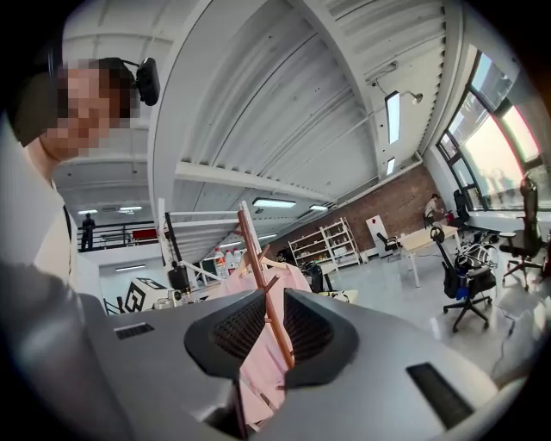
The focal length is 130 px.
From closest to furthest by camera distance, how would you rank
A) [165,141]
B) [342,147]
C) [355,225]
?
[165,141], [342,147], [355,225]

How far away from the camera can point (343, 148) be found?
84.67 inches

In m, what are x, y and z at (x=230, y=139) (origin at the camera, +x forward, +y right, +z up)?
(1.333, -0.535, 1.012)

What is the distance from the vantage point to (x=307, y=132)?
1.591 meters

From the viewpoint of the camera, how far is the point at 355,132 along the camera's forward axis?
69.52 inches

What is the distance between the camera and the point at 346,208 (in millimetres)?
4788

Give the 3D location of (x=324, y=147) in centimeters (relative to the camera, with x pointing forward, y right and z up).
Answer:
(199.6, 84.6, 133.8)

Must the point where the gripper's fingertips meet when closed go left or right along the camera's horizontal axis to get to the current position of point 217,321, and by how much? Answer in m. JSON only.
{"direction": "left", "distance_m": 0.026}

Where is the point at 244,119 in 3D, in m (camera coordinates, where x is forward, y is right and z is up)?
(1.153, -0.328, 1.129)

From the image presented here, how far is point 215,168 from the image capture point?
165.3cm

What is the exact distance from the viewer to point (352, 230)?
463.4cm

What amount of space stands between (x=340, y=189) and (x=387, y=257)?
294.5 cm

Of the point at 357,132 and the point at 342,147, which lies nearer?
the point at 357,132

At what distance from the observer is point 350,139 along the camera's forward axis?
6.384 feet

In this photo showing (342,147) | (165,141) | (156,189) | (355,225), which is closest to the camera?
(165,141)

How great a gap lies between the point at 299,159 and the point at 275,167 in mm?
445

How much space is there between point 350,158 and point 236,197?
107.91 inches

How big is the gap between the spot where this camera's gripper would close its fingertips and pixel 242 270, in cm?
37.3

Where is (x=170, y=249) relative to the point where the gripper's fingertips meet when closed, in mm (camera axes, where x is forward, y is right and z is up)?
(454, -540, -76)

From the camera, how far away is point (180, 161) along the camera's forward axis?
1307 millimetres

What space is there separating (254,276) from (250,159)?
1801mm

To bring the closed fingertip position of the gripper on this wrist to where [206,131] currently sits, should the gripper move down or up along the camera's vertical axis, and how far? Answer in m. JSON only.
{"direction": "up", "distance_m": 1.046}

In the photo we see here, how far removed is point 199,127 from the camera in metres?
1.035

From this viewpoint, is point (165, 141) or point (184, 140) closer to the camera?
point (165, 141)

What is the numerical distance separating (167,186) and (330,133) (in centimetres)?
242.9

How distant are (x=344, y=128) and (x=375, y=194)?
3.555m

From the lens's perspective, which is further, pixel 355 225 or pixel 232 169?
pixel 355 225
